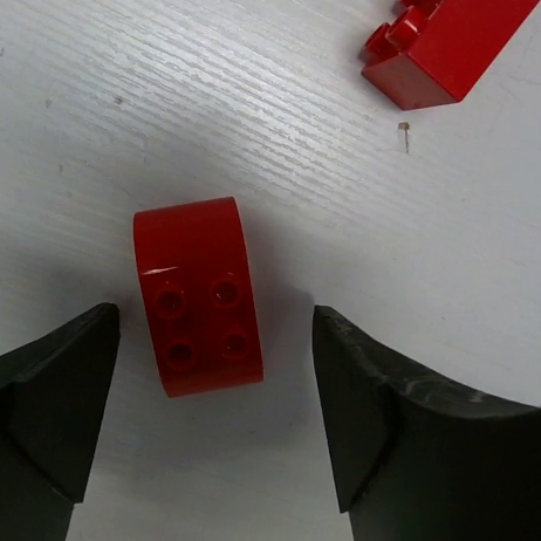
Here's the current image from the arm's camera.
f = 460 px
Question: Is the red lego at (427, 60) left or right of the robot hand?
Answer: right

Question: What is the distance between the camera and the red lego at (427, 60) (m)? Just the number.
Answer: 0.111

